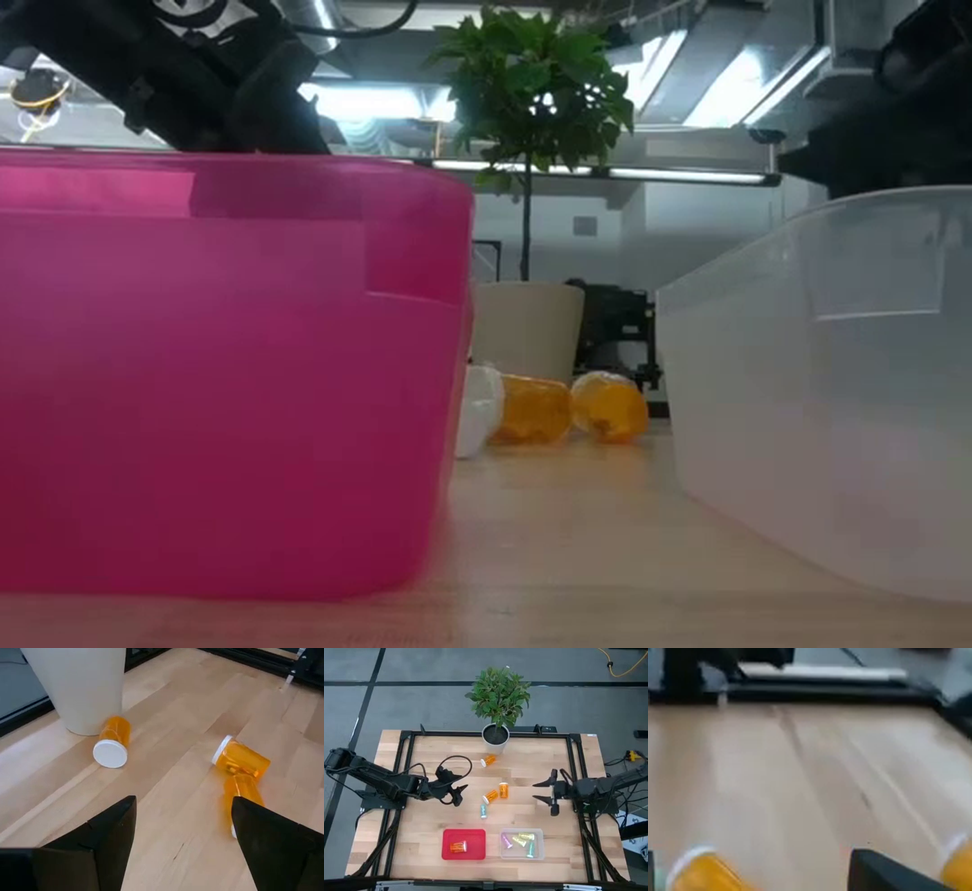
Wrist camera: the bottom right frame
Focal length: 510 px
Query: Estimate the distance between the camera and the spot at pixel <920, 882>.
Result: 9.0 centimeters
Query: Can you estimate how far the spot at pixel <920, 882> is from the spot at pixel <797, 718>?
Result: 62.1 centimeters
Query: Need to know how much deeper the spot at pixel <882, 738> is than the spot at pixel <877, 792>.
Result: 13.6 centimeters
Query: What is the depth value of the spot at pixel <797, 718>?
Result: 70.3 centimeters
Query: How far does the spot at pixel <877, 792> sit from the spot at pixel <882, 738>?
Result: 15.2 centimeters
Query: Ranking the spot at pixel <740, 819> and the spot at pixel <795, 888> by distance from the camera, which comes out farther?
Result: the spot at pixel <740, 819>
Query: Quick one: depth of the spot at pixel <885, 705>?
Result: 79.8 centimeters
